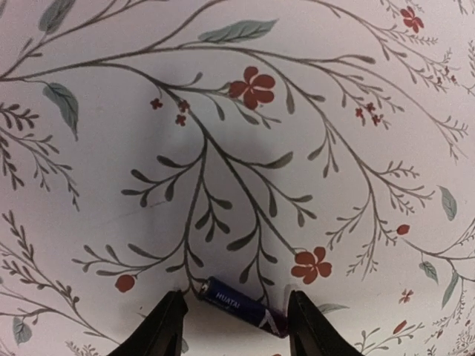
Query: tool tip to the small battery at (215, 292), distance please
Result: 0.4in
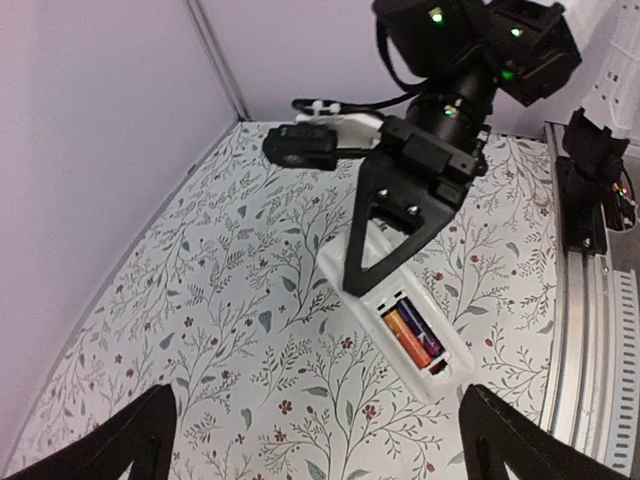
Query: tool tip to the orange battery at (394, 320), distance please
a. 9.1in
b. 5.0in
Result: b
